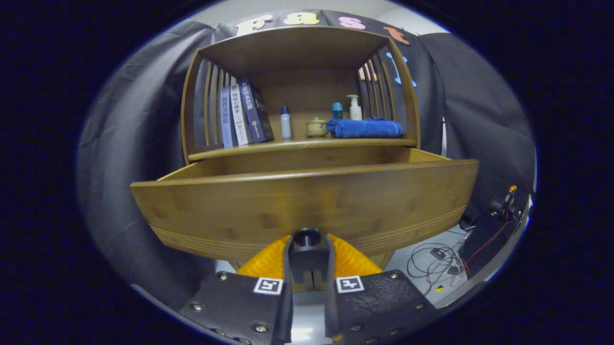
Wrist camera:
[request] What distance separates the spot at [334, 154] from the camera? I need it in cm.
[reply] 37.7 cm
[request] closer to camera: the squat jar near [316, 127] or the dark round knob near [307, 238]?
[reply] the dark round knob
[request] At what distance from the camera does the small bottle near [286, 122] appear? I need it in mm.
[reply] 510 mm
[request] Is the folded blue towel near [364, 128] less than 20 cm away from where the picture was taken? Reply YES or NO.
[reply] NO
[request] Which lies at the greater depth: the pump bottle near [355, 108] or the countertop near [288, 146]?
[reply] the pump bottle
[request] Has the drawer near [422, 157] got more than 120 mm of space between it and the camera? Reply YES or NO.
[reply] YES
